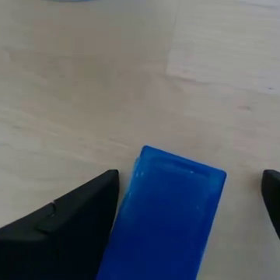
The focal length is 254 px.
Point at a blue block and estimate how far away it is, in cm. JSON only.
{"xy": [165, 214], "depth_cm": 8.7}
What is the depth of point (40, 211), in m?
0.069
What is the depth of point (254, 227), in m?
0.104
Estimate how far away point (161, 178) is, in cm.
8.8
